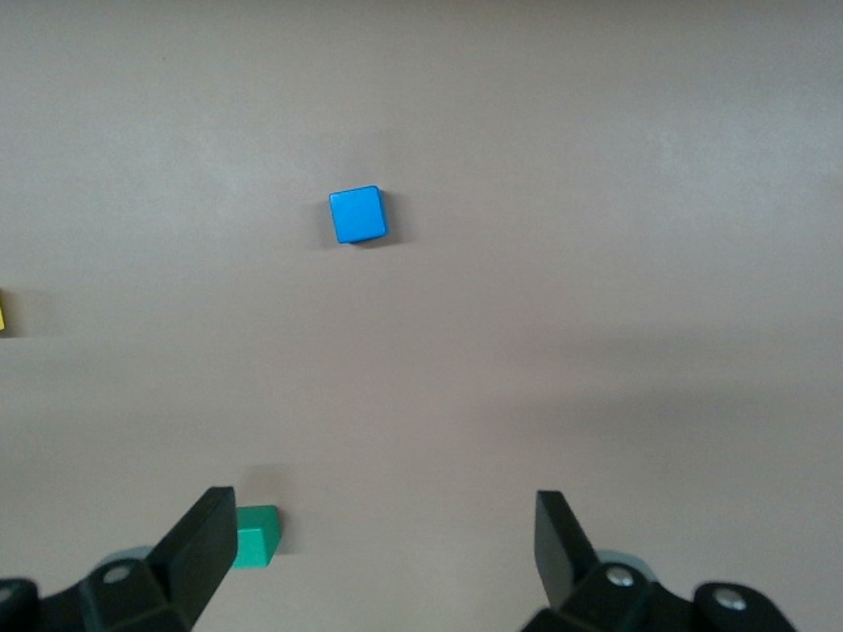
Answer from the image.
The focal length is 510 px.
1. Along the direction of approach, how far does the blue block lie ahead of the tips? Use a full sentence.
In the gripper's forward direction, the gap from the tips to the blue block measures 35.7 cm.
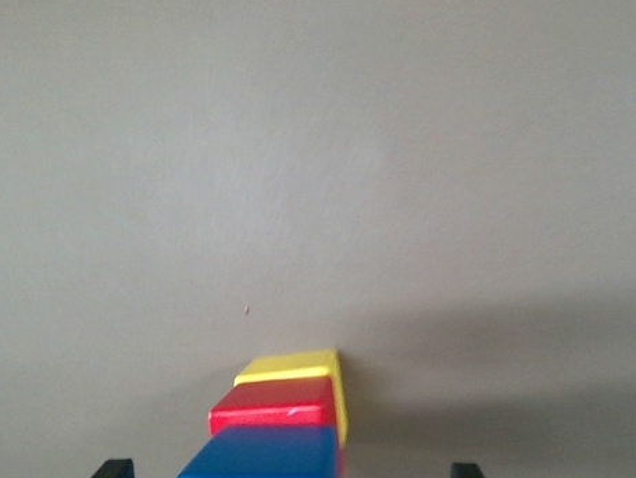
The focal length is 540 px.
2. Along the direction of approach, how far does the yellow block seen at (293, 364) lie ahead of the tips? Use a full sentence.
In the gripper's forward direction, the gap from the tips to the yellow block seen at (293, 364) measures 12.3 cm.
